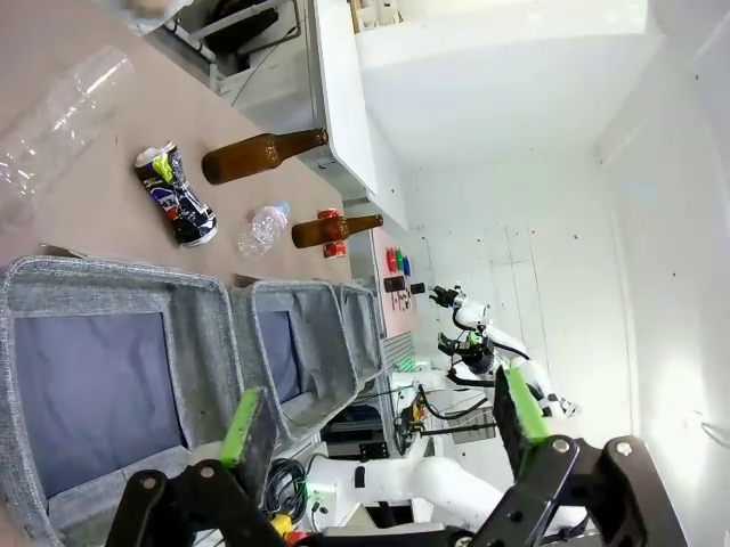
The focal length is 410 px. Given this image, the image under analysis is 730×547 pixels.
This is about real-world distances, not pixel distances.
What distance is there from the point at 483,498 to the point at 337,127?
3.946ft

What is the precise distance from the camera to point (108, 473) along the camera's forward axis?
12.37 inches

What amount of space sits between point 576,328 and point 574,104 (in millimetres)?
1912

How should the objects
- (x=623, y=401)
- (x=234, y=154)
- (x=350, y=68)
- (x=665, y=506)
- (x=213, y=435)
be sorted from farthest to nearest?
1. (x=623, y=401)
2. (x=350, y=68)
3. (x=234, y=154)
4. (x=213, y=435)
5. (x=665, y=506)

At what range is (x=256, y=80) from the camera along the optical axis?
2.09 metres

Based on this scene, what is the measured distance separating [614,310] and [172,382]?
3637mm

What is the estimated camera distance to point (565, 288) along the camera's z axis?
10.877 ft

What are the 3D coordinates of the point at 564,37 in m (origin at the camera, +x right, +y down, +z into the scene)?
(0.961, -1.172, 1.593)

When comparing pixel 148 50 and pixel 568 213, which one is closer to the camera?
pixel 148 50

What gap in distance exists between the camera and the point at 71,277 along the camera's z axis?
0.30m

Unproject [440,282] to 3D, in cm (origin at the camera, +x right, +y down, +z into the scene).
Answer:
(68.1, 2.2, 367.1)

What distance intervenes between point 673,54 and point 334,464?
7.864 feet

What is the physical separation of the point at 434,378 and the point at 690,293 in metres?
1.72

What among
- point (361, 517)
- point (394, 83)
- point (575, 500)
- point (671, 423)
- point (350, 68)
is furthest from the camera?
point (671, 423)

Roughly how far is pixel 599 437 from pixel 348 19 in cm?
380.4

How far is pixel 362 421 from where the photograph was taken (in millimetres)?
2269

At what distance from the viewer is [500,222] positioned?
11.495ft

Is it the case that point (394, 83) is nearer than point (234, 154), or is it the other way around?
point (234, 154)

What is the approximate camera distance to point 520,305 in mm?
3442

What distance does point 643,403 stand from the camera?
291.6 centimetres

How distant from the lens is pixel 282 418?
0.49m

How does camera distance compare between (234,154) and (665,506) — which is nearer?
(665,506)

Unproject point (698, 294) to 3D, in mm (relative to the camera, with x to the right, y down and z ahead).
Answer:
(2001, 90, 1906)
